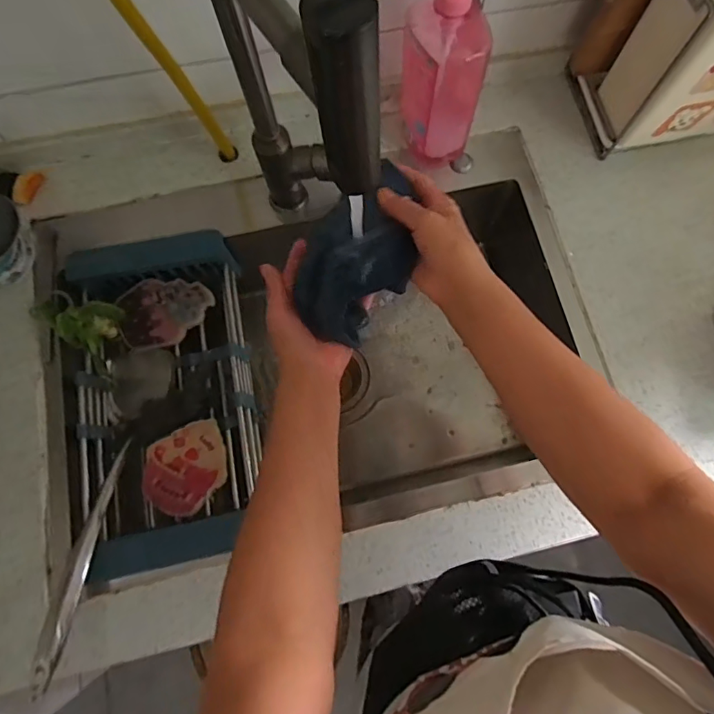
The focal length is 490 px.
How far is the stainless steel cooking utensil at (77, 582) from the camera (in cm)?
53.2
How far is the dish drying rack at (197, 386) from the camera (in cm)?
63.9
